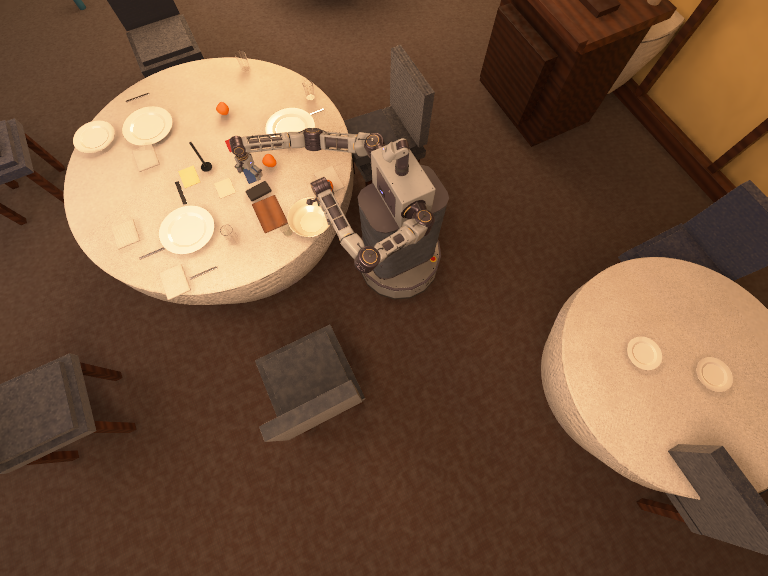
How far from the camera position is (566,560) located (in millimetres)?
2391

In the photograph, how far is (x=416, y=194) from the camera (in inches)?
74.26

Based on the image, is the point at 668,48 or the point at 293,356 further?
the point at 668,48

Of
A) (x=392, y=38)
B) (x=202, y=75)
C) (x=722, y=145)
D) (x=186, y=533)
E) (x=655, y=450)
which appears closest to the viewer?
(x=655, y=450)

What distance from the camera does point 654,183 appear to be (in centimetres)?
331.5

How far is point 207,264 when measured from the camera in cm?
224.7

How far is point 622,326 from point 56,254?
157.27 inches

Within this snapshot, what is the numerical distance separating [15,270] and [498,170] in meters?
3.919

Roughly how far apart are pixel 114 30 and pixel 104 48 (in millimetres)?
248

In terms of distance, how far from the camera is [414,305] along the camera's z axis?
9.673 feet

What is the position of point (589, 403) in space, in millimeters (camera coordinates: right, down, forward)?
(1040, 585, 2003)

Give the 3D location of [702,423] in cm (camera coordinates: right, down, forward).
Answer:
(158.5, 67.4, 197.0)

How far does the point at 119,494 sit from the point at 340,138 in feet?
8.504

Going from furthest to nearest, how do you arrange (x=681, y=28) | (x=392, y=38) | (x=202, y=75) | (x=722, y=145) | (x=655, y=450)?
(x=392, y=38) → (x=722, y=145) → (x=681, y=28) → (x=202, y=75) → (x=655, y=450)

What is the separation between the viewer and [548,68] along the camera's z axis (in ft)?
9.185

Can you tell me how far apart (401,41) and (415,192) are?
9.177 feet

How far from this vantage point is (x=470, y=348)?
2837 mm

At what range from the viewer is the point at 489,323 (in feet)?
9.515

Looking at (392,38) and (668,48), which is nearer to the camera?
(668,48)

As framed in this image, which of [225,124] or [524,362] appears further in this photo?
[524,362]

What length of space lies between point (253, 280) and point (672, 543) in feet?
9.760

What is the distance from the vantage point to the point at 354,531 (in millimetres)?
2445

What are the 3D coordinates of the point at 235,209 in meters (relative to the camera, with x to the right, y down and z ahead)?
(-0.889, -0.470, 2.371)
